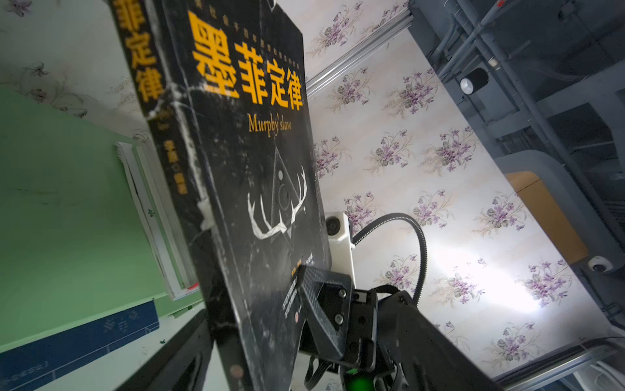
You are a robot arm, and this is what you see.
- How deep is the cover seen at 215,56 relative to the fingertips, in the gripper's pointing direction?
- 0.049m
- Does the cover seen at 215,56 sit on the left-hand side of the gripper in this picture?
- yes
